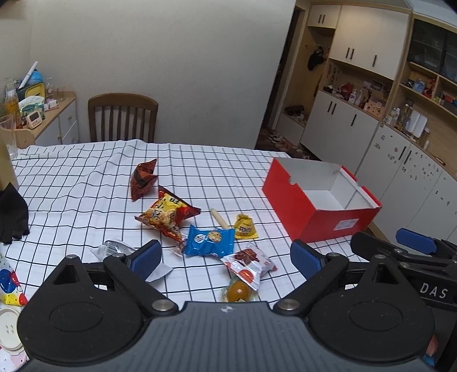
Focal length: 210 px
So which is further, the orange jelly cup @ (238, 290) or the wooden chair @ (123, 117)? The wooden chair
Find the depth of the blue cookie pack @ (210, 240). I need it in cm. Approximately 37.4 cm
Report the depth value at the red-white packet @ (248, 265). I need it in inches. Approximately 13.4 in
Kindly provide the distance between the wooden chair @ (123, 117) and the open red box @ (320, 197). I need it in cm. Approximately 114.7 cm
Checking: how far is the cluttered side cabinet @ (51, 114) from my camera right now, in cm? Approximately 68.7 cm
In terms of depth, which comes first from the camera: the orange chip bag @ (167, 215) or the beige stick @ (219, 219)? The orange chip bag
